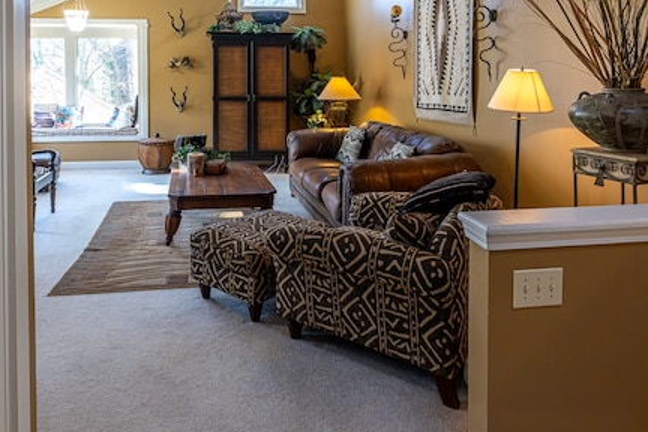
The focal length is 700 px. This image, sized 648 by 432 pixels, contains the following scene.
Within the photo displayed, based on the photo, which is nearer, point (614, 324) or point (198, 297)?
point (614, 324)

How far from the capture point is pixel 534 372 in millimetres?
2026

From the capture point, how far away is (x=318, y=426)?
2501 mm

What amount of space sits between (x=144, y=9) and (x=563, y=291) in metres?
8.59

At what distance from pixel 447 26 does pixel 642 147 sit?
3069 millimetres

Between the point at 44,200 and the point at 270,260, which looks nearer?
the point at 270,260

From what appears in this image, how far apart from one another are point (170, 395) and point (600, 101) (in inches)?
82.4

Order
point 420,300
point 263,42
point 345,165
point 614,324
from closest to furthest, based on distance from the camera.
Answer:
point 614,324, point 420,300, point 345,165, point 263,42

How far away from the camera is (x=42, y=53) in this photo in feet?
32.2

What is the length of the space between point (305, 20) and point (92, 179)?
140 inches

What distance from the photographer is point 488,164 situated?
498 cm

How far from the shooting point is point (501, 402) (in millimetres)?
2033

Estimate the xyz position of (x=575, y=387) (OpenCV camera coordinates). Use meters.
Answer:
(0.74, 0.50, 2.04)

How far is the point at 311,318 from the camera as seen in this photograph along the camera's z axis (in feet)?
10.4

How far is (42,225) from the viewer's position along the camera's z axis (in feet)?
19.9

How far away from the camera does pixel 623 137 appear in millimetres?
2789

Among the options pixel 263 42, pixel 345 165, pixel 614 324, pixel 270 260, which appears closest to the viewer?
pixel 614 324

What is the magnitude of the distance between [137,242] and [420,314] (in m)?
3.27

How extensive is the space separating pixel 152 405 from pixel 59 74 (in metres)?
8.37

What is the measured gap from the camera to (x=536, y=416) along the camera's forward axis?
6.74 ft

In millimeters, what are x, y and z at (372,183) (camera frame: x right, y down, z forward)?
(317, -209, 4527)

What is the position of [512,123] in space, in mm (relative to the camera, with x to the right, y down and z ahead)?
(1241, -608, 4572)

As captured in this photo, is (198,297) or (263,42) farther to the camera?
(263,42)
